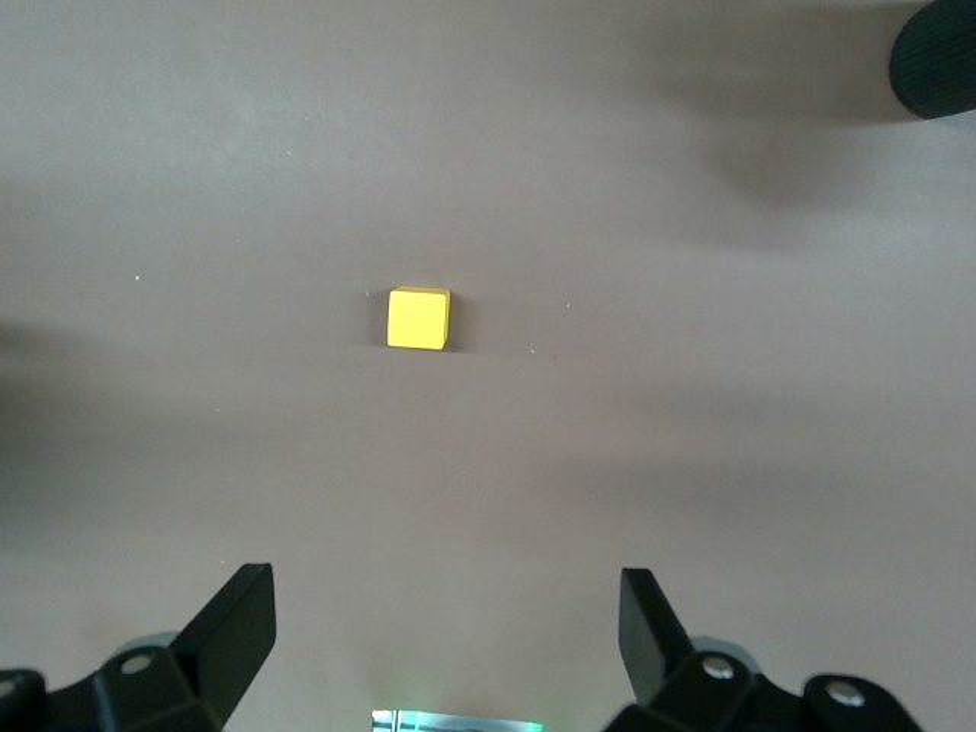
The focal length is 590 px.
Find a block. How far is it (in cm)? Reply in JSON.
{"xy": [418, 308], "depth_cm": 51.6}
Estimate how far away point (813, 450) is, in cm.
59.5
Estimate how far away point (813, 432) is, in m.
0.59
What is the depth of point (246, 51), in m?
0.52
